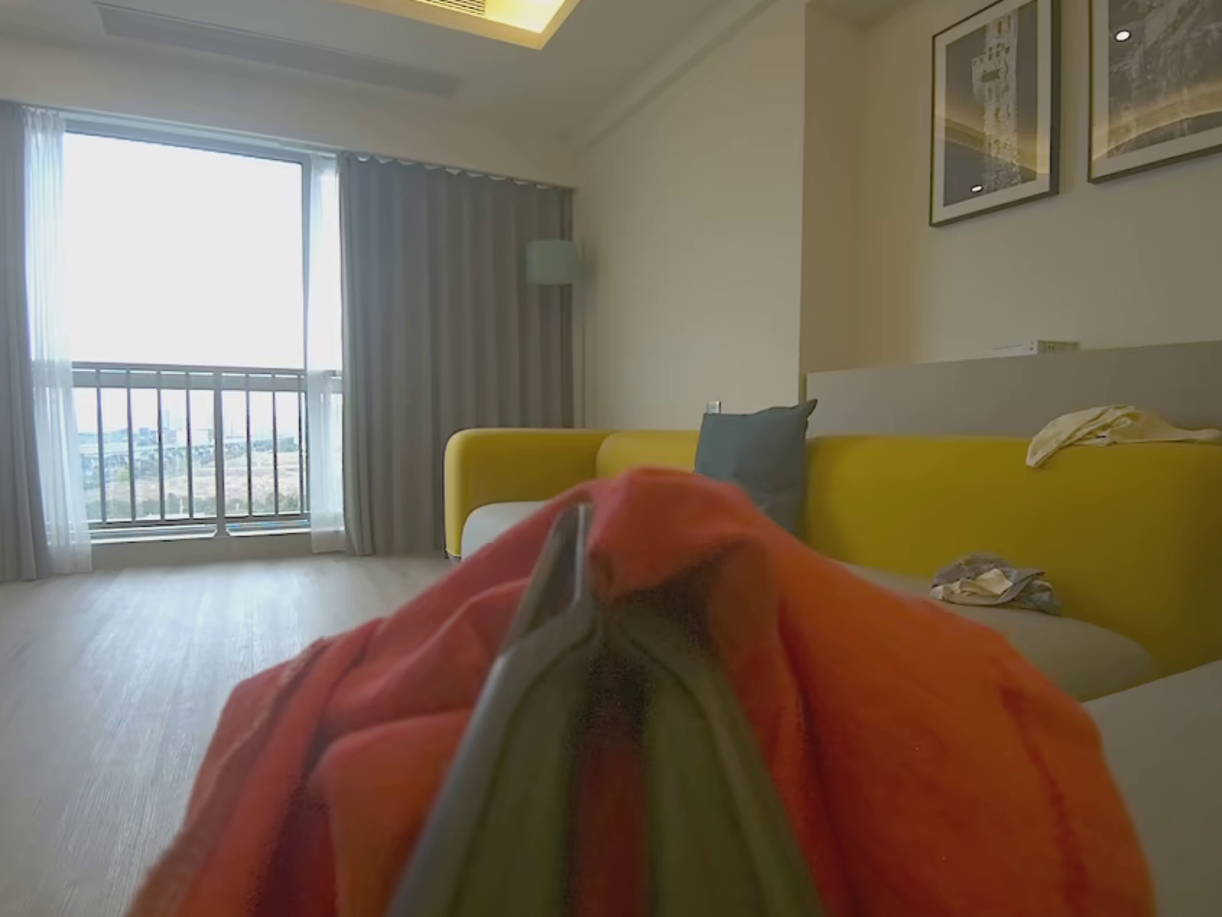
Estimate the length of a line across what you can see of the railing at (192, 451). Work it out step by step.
Physical span ≈ 79.0 cm
Endpoints: (189, 366), (196, 532)
Span in the image = √((196 - 189)² + (532 - 366)²) = 166 px
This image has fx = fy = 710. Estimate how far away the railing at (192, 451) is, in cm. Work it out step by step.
Depth = focal length × physical span / span in the image = 710 × 79.0 / 166 = 337.9 cm
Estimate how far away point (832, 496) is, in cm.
186.1
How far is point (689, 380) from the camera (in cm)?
319.2
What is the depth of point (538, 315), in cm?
413.5
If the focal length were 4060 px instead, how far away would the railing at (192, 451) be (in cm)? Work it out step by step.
Depth = focal length × physical span / span in the image = 4060 × 79.0 / 166 = 1932.2 cm
